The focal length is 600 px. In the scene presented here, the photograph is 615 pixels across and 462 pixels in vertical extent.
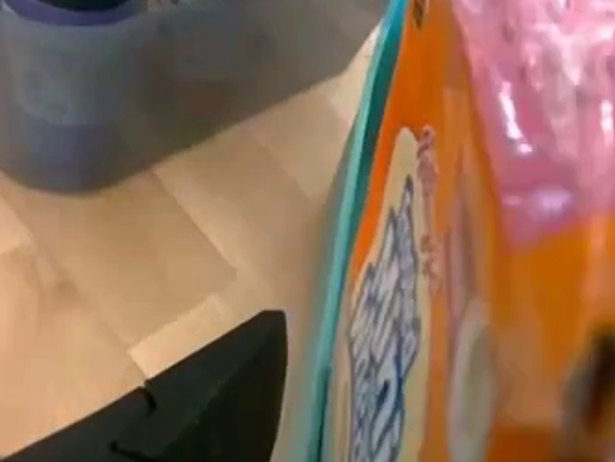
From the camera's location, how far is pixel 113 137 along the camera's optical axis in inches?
7.75

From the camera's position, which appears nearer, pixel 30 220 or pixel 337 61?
pixel 30 220

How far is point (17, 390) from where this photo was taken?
182 millimetres

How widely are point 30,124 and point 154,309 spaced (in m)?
0.068

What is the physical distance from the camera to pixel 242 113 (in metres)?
0.254

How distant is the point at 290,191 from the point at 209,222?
1.50 inches

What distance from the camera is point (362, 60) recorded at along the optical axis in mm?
309

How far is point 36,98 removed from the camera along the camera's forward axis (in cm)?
17.1

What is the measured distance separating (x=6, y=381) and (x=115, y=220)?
0.206ft

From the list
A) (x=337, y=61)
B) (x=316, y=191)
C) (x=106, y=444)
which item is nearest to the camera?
(x=106, y=444)

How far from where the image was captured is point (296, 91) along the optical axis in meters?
0.276

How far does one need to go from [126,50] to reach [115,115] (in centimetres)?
2.7

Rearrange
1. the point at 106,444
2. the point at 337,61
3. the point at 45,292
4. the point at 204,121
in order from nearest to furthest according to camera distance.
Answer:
the point at 106,444, the point at 45,292, the point at 204,121, the point at 337,61

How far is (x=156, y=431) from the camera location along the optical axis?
0.066 m

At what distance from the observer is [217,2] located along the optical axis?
0.173 m

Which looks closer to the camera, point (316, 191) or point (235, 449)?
point (235, 449)

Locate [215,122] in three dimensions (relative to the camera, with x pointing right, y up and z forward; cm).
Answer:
(-3.5, 4.3, 24.3)

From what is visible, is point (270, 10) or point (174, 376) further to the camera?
point (270, 10)

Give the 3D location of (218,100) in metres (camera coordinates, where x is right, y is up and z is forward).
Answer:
(-0.032, 0.048, 0.228)

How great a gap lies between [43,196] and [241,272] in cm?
7.1

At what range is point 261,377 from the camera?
90 mm

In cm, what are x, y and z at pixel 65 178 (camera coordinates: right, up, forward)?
(-7.9, 1.7, 20.9)

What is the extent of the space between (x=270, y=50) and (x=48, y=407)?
5.42 inches
